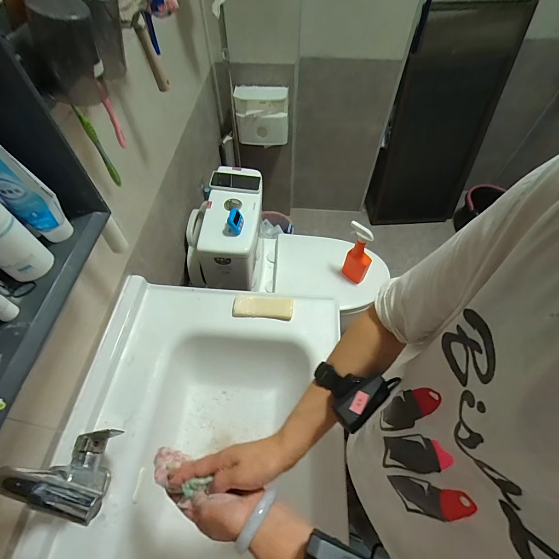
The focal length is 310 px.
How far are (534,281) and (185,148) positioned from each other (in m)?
1.066

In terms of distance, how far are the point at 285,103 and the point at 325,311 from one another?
0.978m

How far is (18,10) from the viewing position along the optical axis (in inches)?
12.92

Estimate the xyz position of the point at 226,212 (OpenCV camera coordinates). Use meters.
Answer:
(-0.160, -0.201, 0.929)

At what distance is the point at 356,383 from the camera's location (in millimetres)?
365

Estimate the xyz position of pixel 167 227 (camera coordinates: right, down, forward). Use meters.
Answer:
(-0.335, -0.157, 0.919)

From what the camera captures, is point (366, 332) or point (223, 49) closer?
point (366, 332)

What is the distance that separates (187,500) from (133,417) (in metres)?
0.255

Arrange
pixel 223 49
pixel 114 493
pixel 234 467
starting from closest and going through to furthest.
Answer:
pixel 234 467, pixel 114 493, pixel 223 49

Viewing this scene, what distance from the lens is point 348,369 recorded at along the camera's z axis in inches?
15.04

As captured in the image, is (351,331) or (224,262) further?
(224,262)

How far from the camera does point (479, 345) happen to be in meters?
0.274

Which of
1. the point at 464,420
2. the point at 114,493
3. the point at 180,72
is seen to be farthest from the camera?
the point at 180,72

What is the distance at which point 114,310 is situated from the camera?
2.226ft

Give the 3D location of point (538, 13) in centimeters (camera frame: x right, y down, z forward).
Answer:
(122.5, -125.7, 146.9)

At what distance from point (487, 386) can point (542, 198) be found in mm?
151

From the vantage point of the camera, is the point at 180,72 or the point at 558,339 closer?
the point at 558,339

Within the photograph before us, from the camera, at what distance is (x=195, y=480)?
0.387 m

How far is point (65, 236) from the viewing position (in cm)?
39.6

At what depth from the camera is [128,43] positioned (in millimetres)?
619

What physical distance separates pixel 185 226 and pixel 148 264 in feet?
0.776

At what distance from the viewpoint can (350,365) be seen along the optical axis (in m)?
0.383

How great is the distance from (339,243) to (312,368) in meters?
0.734
